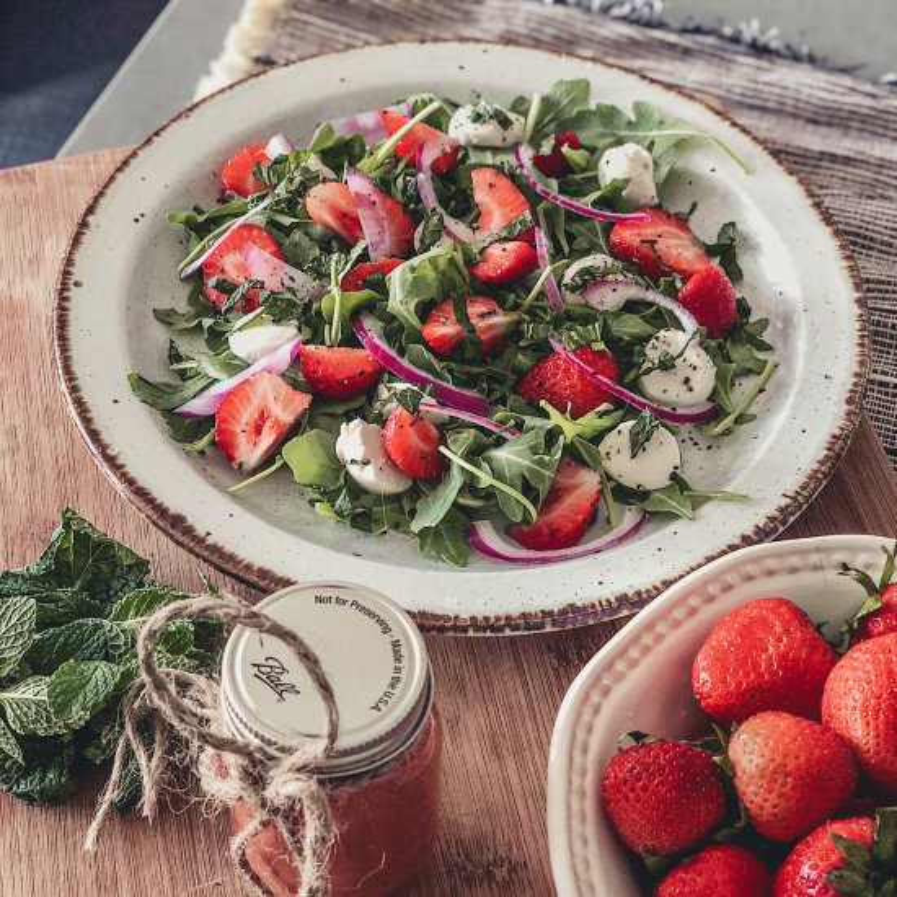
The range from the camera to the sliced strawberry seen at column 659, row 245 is 79.3 cm.
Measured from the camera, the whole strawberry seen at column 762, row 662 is 55.7 cm away.
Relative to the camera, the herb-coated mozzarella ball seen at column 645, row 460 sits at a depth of 70.4 cm.
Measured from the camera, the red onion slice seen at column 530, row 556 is 68.2 cm away.
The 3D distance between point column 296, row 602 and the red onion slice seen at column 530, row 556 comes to 16.7 cm.
